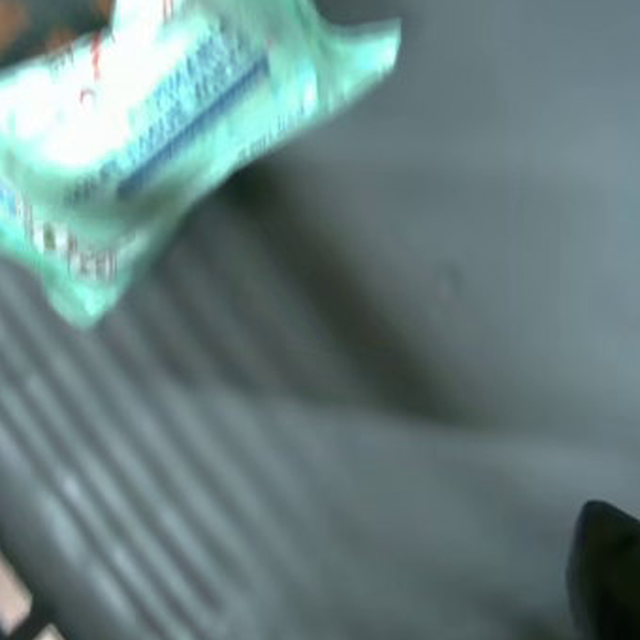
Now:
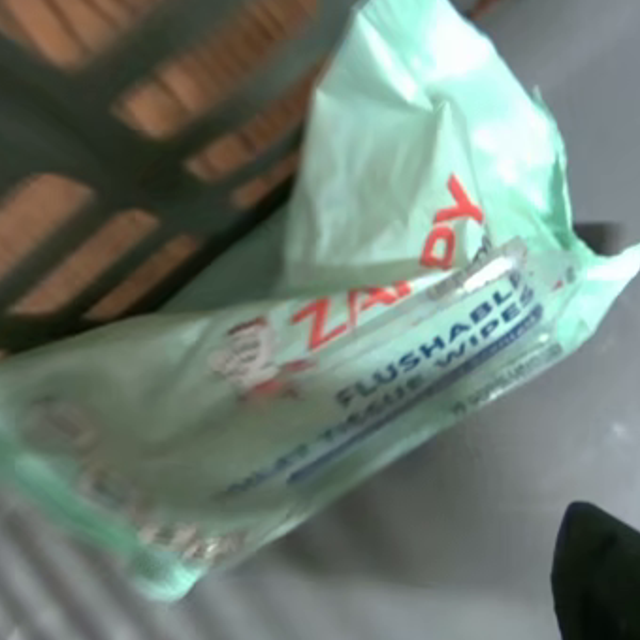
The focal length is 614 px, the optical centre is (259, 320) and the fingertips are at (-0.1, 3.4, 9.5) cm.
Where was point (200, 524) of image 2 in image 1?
[69, 227]
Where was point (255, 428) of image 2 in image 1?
[74, 140]
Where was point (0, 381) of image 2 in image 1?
out of view
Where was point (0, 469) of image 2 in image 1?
out of view
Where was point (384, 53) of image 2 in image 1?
out of view
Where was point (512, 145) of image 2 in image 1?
out of view
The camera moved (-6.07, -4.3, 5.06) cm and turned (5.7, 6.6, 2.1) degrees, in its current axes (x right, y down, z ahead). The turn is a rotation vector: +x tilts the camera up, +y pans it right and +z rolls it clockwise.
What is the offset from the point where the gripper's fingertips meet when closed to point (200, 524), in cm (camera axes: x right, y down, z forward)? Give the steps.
Match in image 1: (69, 227)
Lens distortion: small
Without the rotation = (69, 227) rotated by (-5.7, -6.6, -2.1) degrees = (-12, 295)
Parallax in y = 295 - 524 = -229 px
Pixels from centre = 295 - 320 = -25 px
Depth = (focal length · move down - pixels from centre · move ahead) / parallax = (614 · (-4.3) - (-25) · 5.06) / (-229) = (-2640.2 - (-126.5)) / (-229) = -2513.7 / (-229) = 11.0 cm
Right of the camera = (x - centre x) · depth / focal length = (200 - 259) · 11.0 / 614 = -1.1 cm
Down from the camera = (y - centre y) · depth / focal length = (524 - 320) · 11.0 / 614 = 3.7 cm
Offset = (right, down, depth) - fingertips = (-1.1, 3.7, 11.0) - (-0.1, 3.4, 9.5) = (-1.0, 0.3, 1.5) cm
Between the fingers? maybe
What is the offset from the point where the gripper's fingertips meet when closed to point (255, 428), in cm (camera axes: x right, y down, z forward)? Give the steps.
Match in image 1: (74, 140)
Lens distortion: small
Without the rotation = (74, 140) rotated by (-5.7, -6.6, -2.1) degrees = (-6, 207)
Parallax in x = -6 - 255 = -261 px
Pixels from centre = -6 - 259 = -265 px
Depth = (focal length · move right - pixels from centre · move ahead) / parallax = (614 · (-6.07) - (-265) · 5.06) / (-261) = (-3726.98 - (-1340.9)) / (-261) = -2386.08 / (-261) = 9.1 cm
Right of the camera = (x - centre x) · depth / focal length = (255 - 259) · 9.1 / 614 = -0.1 cm
Down from the camera = (y - centre y) · depth / focal length = (428 - 320) · 9.1 / 614 = 1.6 cm
Offset = (right, down, depth) - fingertips = (-0.1, 1.6, 9.1) - (-0.1, 3.4, 9.5) = (0.0, -1.8, -0.4) cm
Between the fingers? maybe
